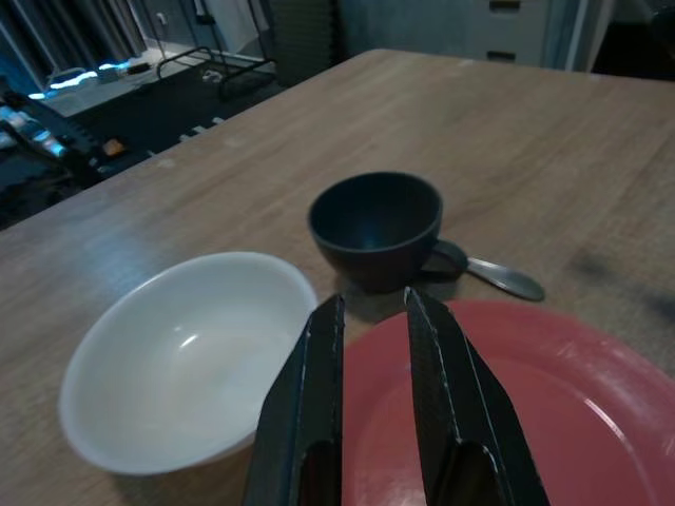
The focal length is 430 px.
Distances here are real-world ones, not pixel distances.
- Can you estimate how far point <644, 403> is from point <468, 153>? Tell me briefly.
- Looks like 310 millimeters.
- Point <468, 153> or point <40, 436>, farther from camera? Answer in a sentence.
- Point <468, 153> is more distant.
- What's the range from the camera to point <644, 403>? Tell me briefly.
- About 225 millimeters.
